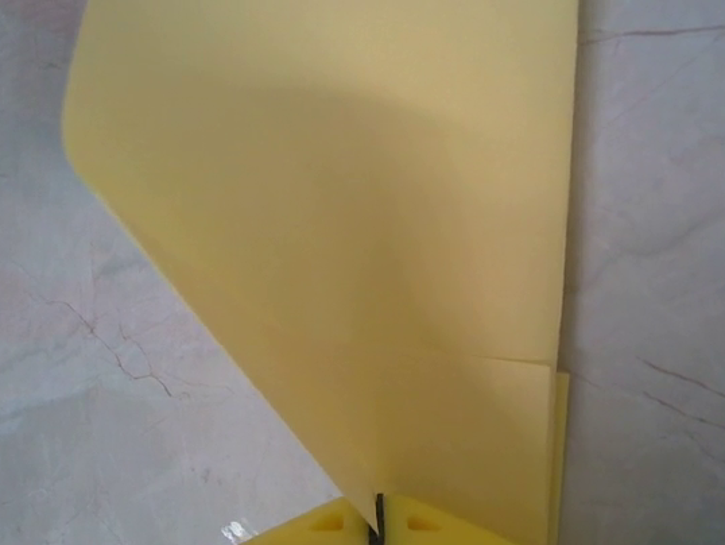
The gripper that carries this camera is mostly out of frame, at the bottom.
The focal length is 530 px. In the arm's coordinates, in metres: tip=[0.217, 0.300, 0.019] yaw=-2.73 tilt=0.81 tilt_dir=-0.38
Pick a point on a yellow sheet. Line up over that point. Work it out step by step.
Yellow sheet: at (338, 171)
Spot straight below the gripper: (410, 512)
Offset right in the picture ≈ -0.013 m
Offset up in the picture ≈ 0.069 m
Picture right, in the arm's axes = (cos(yaw), sin(yaw)) = (cos(-2.73), sin(-2.73)) = (-0.916, -0.400)
Picture up, in the arm's axes = (-sin(yaw), cos(yaw)) = (0.400, -0.916)
Move = offset right × picture right + offset up × picture up = -0.013 × (-0.916, -0.400) + 0.069 × (0.400, -0.916) = (0.040, -0.058) m
New position = tip + move = (0.217, 0.300) + (0.040, -0.058) = (0.257, 0.242) m
Length of the move = √(0.040² + (-0.058)²) = 0.070 m
Lined up before the move (within 0.02 m)? 0.070 ≥ 0.02, so no
